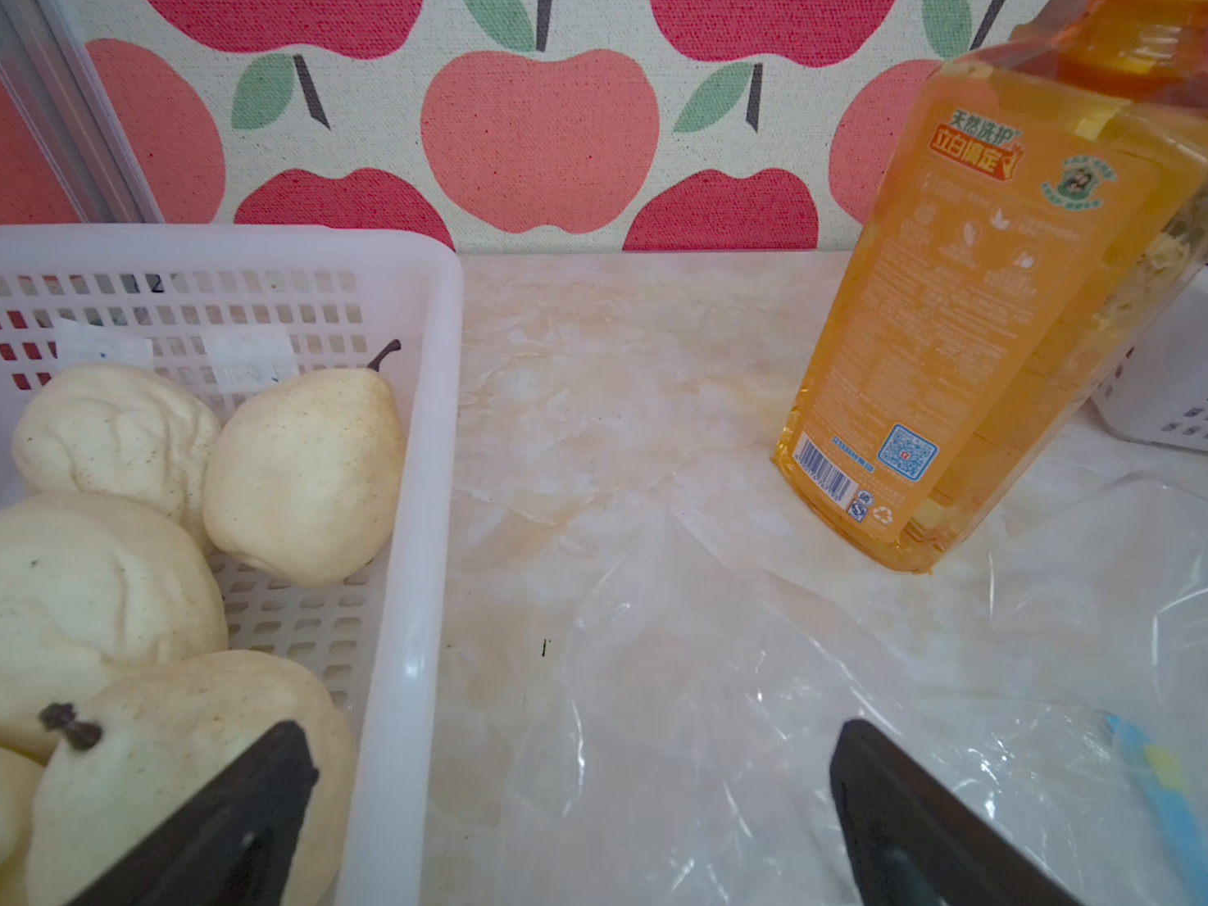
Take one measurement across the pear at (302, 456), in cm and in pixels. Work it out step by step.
Physical size ≈ 7.3 cm
Opposite edges: (298, 377), (311, 586)
Apparent size = √((311 - 298)² + (586 - 377)²) = 209 px
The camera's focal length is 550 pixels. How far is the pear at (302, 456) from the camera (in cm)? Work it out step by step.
Distance from the camera = focal length × physical size / apparent size = 550 × 7.3 / 209 = 19.2 cm
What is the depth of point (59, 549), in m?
0.159
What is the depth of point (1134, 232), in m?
0.151
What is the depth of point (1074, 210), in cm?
15.7
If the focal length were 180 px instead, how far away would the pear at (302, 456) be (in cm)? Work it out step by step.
Distance from the camera = focal length × physical size / apparent size = 180 × 7.3 / 209 = 6.3 cm
